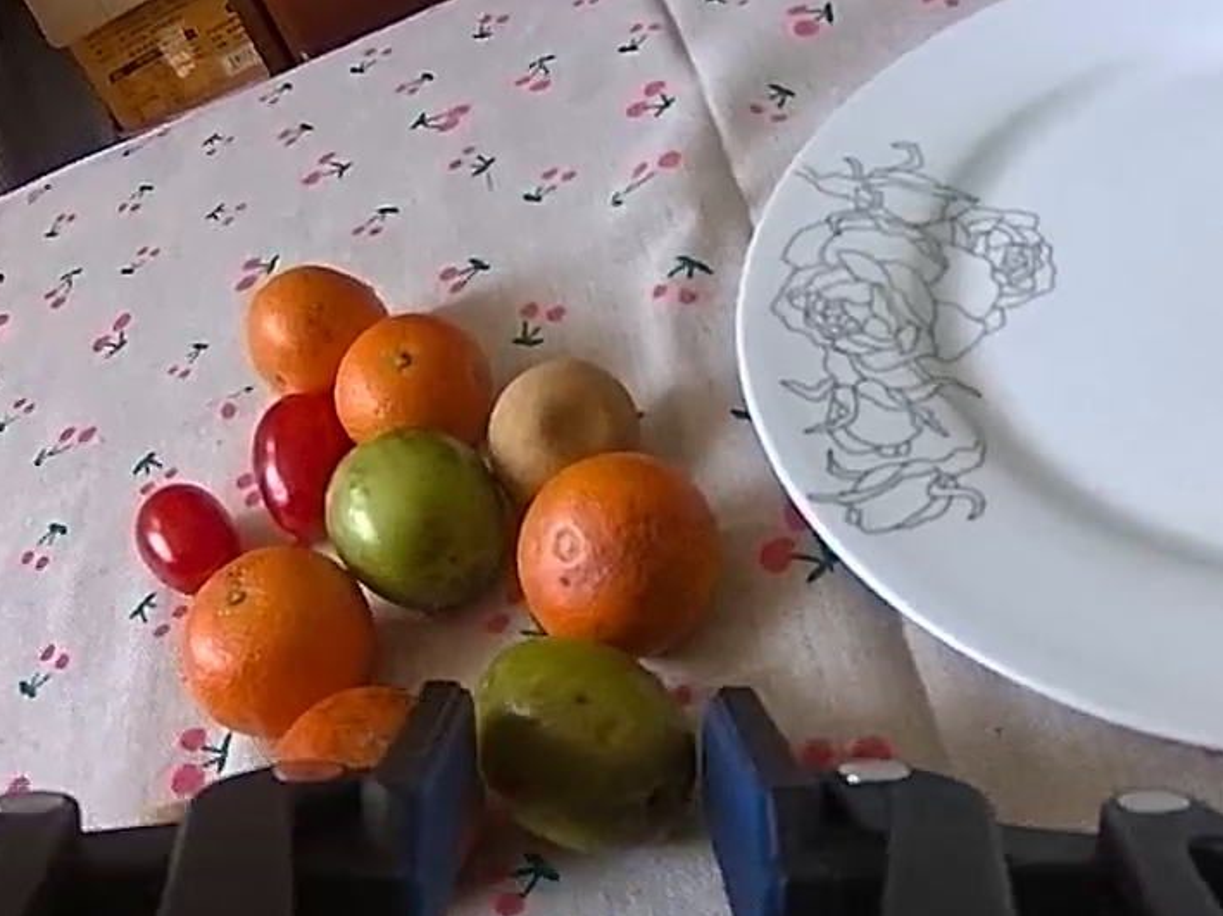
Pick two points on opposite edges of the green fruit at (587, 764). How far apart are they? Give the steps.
True size ≈ 2.8 cm
Endpoints: (580, 641), (593, 848)
Size in the image = sqrt((593 - 580)^2 + (848 - 641)^2) = 207 px
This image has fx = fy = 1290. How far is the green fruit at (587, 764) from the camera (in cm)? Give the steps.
Distance from the camera = focal length * true size / size in the image = 1290 * 2.8 / 207 = 17.4 cm
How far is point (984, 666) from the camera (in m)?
0.155
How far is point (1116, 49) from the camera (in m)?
0.248
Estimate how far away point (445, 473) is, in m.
0.208
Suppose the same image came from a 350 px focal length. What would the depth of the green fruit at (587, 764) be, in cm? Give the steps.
Distance from the camera = focal length * true size / size in the image = 350 * 2.8 / 207 = 4.7 cm
